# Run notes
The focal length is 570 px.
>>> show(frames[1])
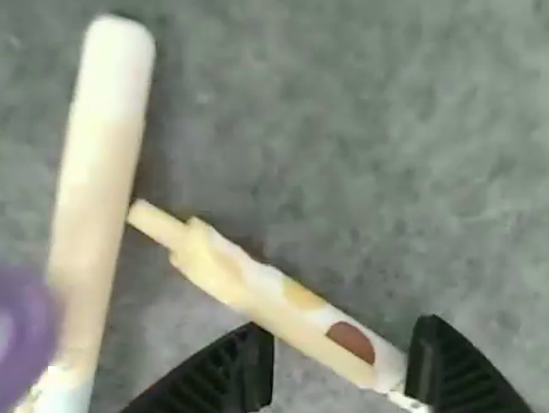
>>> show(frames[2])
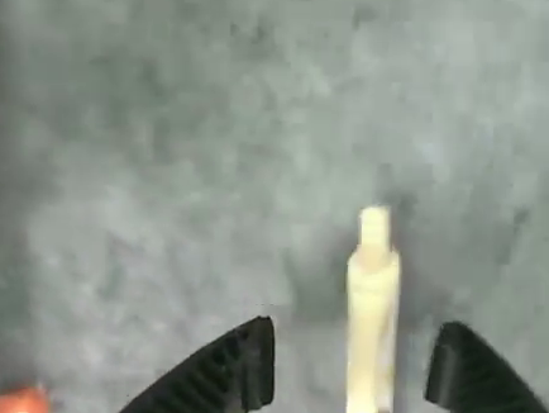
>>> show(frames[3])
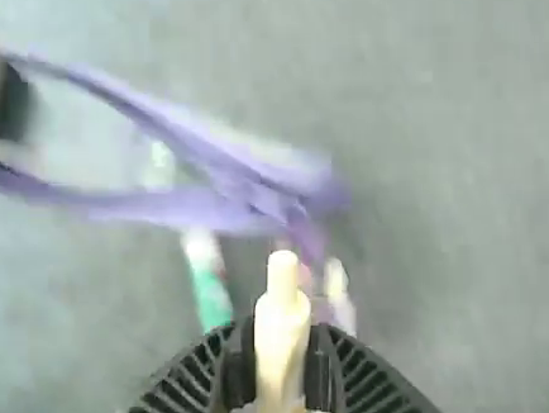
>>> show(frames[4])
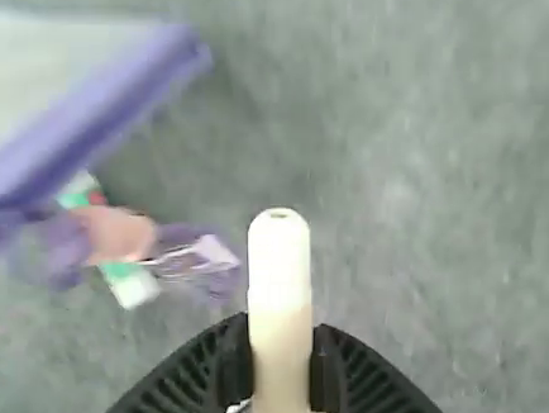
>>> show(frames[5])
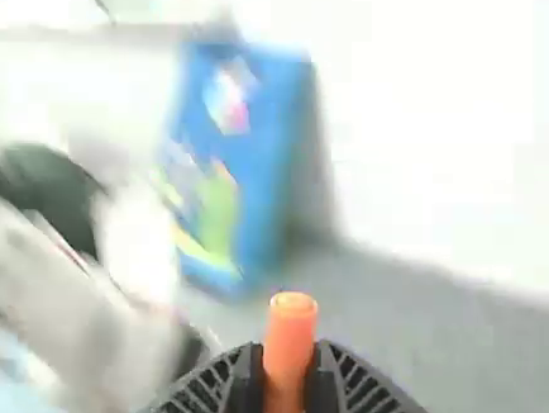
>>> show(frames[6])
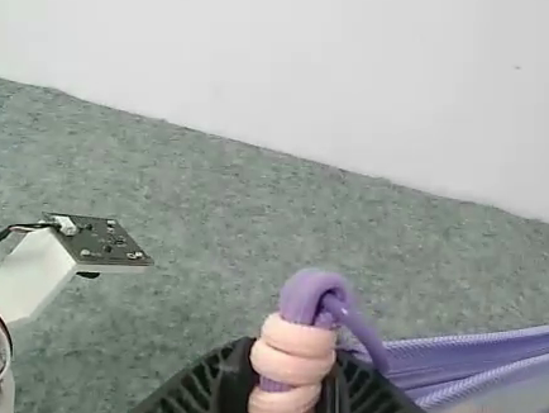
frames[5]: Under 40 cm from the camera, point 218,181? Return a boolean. false
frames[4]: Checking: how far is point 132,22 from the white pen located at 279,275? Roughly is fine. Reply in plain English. The distance is about 22 cm.
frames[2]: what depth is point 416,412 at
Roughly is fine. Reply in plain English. Somewhere near 14 cm.
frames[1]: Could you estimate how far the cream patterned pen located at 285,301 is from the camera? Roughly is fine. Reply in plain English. 12 cm.
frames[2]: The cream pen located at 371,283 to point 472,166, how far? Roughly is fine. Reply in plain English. That's roughly 3 cm.
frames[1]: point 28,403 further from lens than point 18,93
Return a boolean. true
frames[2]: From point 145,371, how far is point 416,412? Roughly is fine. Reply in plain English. Roughly 7 cm.
